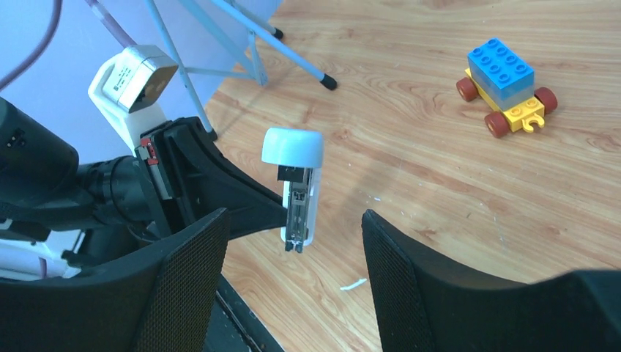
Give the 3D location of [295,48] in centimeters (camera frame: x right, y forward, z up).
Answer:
(-2.5, 64.9, 26.0)

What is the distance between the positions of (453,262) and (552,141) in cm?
31.8

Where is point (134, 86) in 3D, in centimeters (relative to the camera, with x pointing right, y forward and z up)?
(-11.7, 21.2, 6.0)

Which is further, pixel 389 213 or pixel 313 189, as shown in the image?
pixel 389 213

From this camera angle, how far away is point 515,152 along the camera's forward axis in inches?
13.05

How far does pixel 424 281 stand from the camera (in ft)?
0.23

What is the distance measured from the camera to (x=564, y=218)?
11.17 inches

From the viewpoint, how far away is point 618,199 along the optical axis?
27.0cm

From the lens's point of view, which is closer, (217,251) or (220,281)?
(217,251)

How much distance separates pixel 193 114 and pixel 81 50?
258mm

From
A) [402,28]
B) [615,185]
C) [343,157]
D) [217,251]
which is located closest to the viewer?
[217,251]

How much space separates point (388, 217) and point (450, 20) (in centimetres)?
31.3

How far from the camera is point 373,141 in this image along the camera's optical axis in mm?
438

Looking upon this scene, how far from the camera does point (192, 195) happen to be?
0.25 meters

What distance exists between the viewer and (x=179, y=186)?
9.58 inches

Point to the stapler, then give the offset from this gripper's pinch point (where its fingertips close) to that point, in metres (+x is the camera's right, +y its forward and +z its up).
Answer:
(296, 183), offset (-0.002, 0.091, 0.012)

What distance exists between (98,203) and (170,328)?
0.21m

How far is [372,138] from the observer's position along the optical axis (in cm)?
44.0
